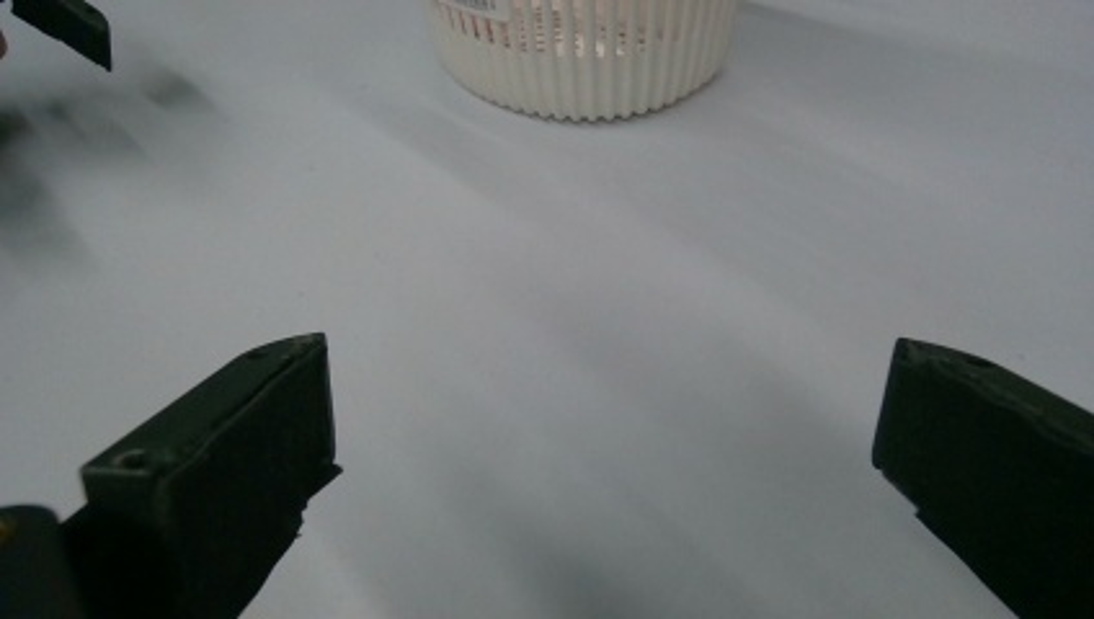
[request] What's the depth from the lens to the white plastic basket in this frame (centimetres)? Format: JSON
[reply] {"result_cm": 21.7}
